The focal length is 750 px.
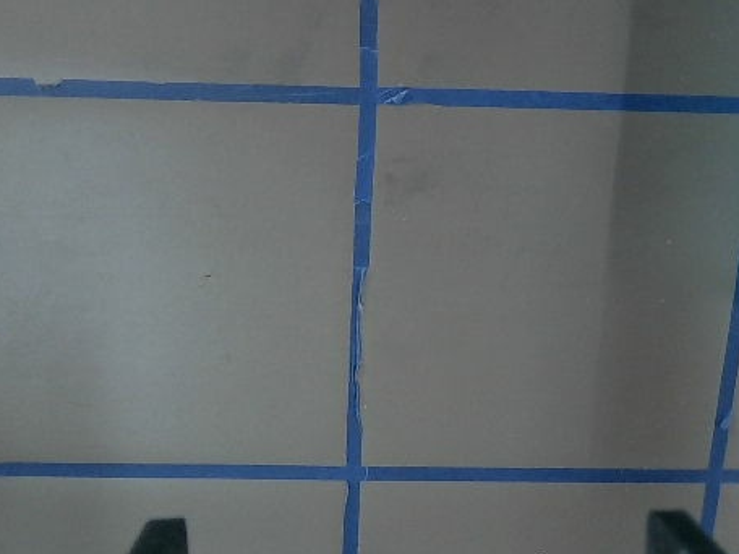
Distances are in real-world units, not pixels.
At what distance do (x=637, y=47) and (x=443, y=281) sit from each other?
0.582ft

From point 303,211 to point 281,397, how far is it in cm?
12.1

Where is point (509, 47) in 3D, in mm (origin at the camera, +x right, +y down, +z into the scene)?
(81, -133, 435)

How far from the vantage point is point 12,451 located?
481mm

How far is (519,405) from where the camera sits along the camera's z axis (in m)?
0.489

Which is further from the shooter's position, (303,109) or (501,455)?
(501,455)

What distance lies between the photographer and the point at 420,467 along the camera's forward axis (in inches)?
19.56

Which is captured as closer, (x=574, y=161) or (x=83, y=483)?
(x=574, y=161)

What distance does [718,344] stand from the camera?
0.486 metres

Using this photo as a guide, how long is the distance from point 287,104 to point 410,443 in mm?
228

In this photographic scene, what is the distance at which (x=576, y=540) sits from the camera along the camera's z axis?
51.5 centimetres

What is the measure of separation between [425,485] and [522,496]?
2.58 inches

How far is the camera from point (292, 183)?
44.8 centimetres

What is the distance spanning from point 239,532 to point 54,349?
0.555ft

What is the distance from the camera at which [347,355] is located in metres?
0.476

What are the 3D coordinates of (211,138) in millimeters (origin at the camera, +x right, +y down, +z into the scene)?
(-93, -81, 439)

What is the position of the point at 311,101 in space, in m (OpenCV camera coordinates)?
(-0.034, -0.103, 0.437)

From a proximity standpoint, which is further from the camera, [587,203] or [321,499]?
[321,499]

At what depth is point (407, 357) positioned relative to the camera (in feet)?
1.567

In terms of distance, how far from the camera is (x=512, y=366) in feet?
1.583

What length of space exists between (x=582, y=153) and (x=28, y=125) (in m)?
0.326
